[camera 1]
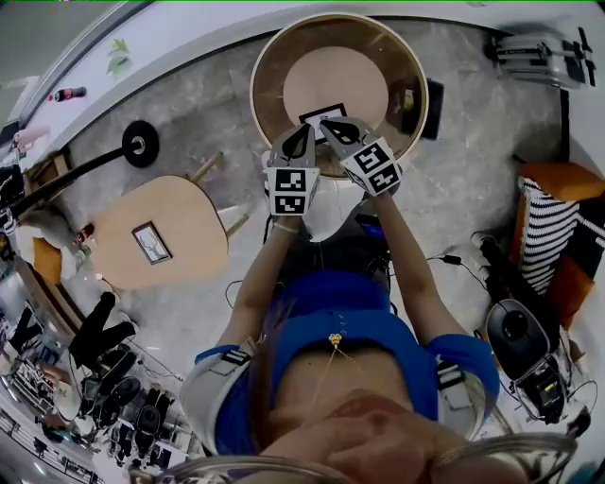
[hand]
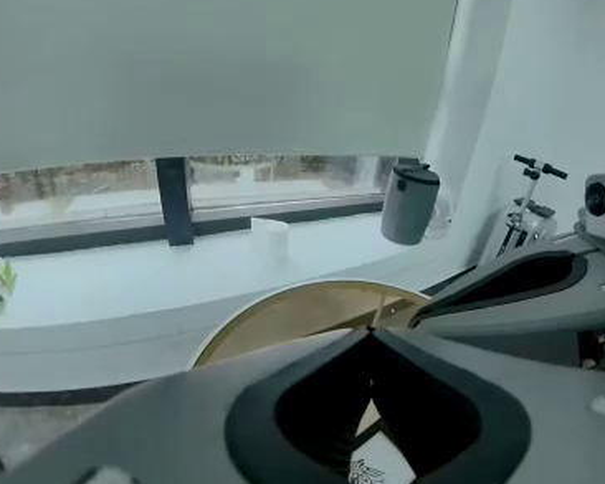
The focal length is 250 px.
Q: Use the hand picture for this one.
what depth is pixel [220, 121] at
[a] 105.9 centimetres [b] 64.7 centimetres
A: b
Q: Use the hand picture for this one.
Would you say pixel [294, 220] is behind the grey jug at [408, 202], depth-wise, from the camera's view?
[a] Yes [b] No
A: a
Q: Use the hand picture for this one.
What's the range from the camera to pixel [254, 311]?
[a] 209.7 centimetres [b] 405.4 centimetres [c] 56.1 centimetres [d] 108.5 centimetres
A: c
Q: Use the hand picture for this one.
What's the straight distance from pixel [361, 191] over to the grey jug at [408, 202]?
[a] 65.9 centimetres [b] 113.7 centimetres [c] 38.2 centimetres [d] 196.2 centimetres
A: c
